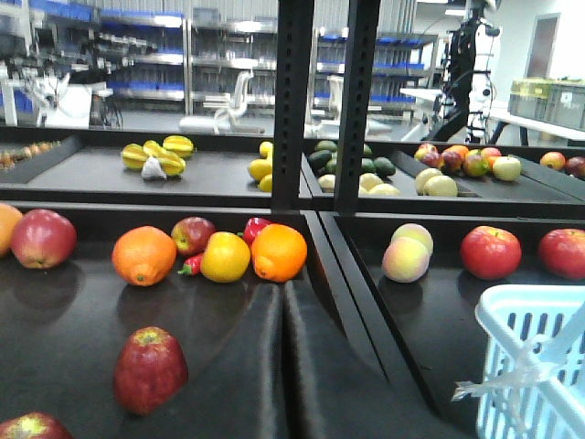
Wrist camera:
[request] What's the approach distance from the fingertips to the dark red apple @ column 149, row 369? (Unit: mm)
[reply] 246 mm.
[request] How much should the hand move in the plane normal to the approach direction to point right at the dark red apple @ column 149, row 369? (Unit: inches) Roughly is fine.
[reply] Left: 5 in; down: 9 in.
